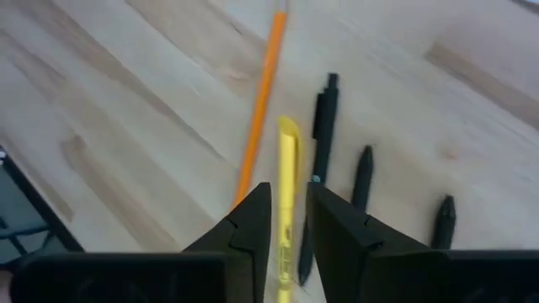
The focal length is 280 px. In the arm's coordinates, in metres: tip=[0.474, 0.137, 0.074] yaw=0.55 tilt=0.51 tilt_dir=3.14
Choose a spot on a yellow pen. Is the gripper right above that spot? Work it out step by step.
Yellow pen: at (287, 198)
Where the gripper would land: (334, 167)
Error right in the image ≈ -0.029 m
Error up in the image ≈ -0.021 m
Image right, in the arm's axes = (cos(yaw), sin(yaw)) = (cos(0.55), sin(0.55)) = (0.853, 0.523)
Image up, in the arm's axes = (-sin(yaw), cos(yaw)) = (-0.523, 0.853)
Move = error right × image right + error up × image up = -0.029 × (0.853, 0.523) + (-0.021) × (-0.523, 0.853) = (-0.014, -0.033) m
New position = tip + move = (0.474, 0.137) + (-0.014, -0.033) = (0.460, 0.104) m
Length of the move = √((-0.014)² + (-0.033)²) = 0.036 m
Lined up (within 0.02 m)? 0.036 ≥ 0.02, so no
